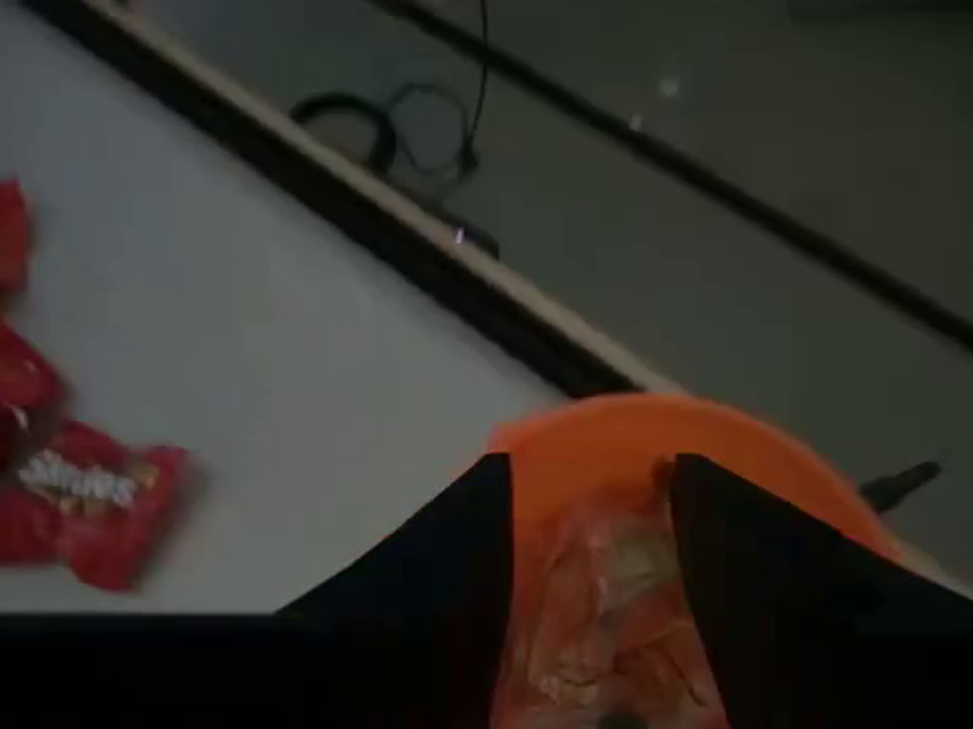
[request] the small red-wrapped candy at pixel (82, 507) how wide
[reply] 6.9 cm
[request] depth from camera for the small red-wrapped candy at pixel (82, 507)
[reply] 27.1 cm
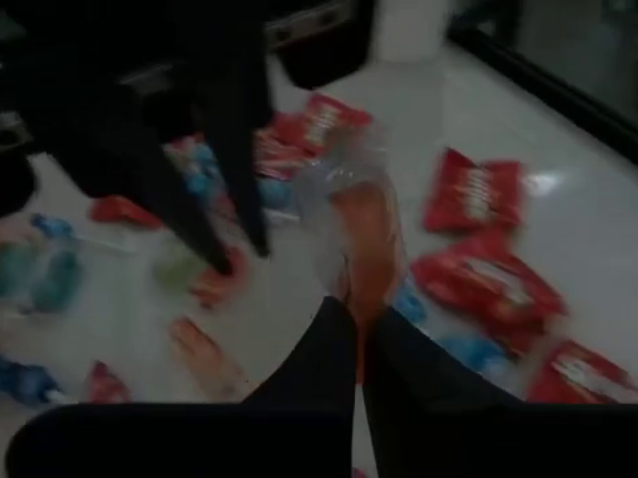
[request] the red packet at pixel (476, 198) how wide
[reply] 6.5 cm
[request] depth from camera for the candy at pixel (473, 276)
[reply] 27.3 cm
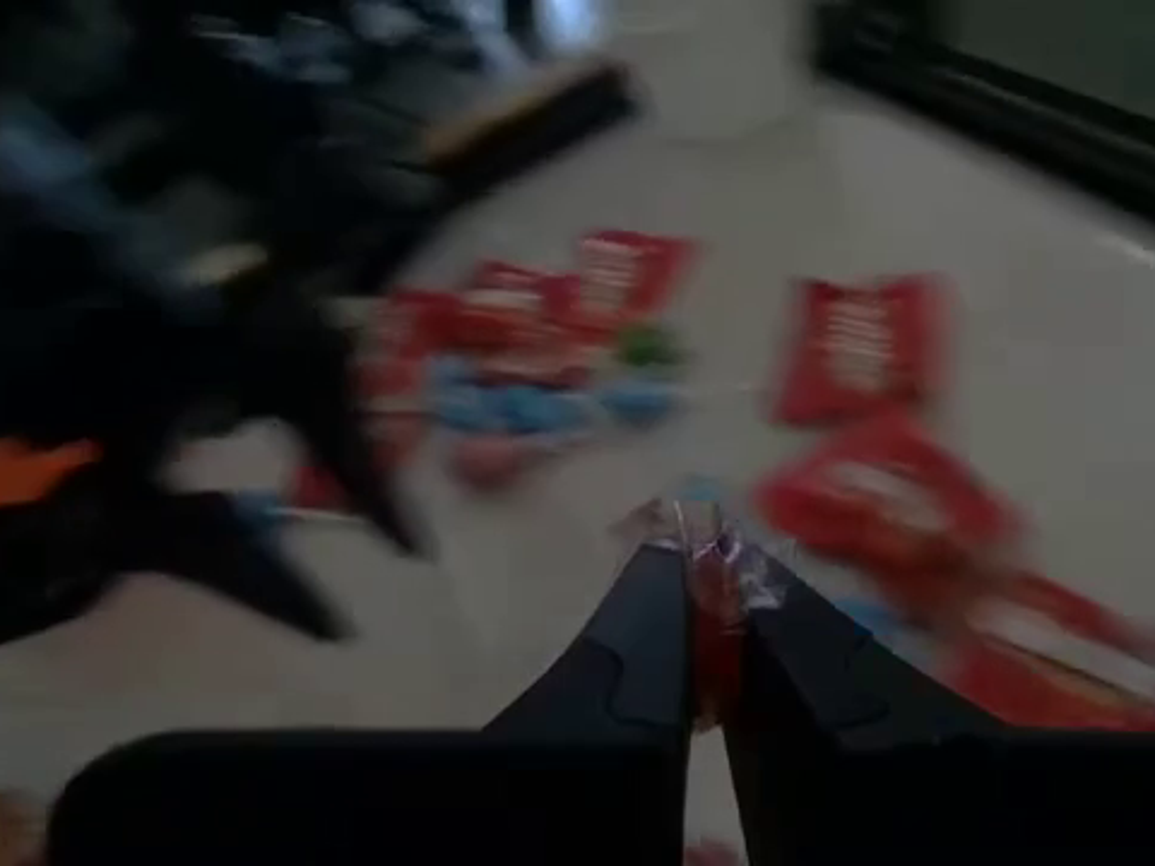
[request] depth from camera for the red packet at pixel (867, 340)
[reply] 34.9 cm
